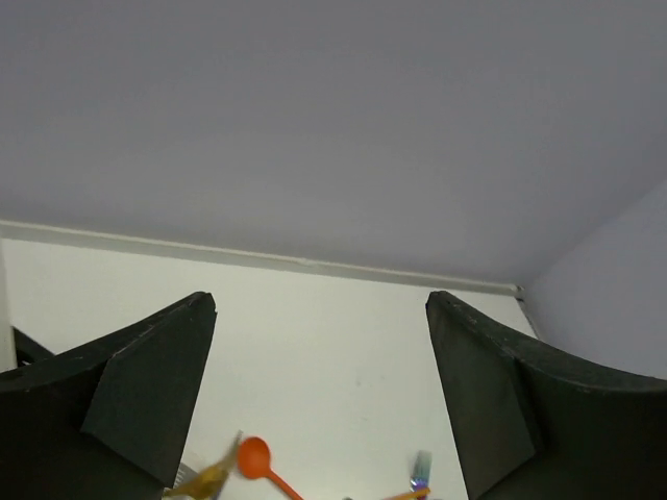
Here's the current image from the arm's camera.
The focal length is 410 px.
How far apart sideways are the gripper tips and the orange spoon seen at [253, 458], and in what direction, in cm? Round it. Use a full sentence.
Measured sideways from the fingers, the position of the orange spoon seen at [253, 458] is 9 cm left.
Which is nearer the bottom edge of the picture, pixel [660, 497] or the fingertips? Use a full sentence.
Pixel [660, 497] is closer to the bottom edge than the fingertips.
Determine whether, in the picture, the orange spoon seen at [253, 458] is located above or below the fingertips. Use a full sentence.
In the picture, the orange spoon seen at [253, 458] is below the fingertips.
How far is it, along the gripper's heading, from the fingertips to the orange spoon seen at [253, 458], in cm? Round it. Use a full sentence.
The remaining forward travel before the fingers are even with the orange spoon seen at [253, 458] is 3 cm.
